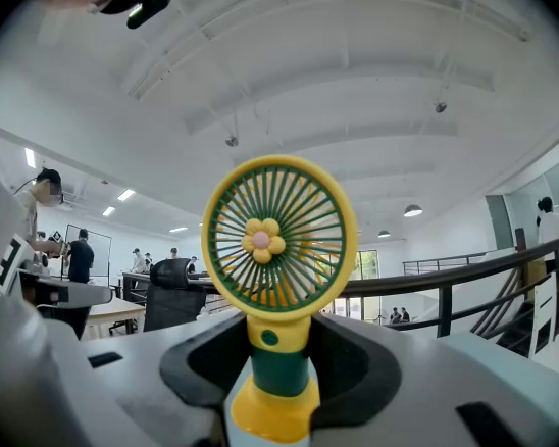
1. distance camera the spot at pixel 184,201
I need it in m. Roughly is fine.
2.6 m
2. How far is the spot at pixel 243,148 from where the picture was taken (m)? Roughly is fine.
3.3 m
3. Could you work out the distance between the spot at pixel 361,265 and the spot at pixel 184,201 (m)? Roughly is fine.
6.6 m
4. So how far is the spot at pixel 196,119 from the spot at pixel 362,140 (m)? Roughly is fine.
3.3 m
5. i need the depth for the spot at pixel 362,140
I need it in m. Roughly is fine.
2.9 m
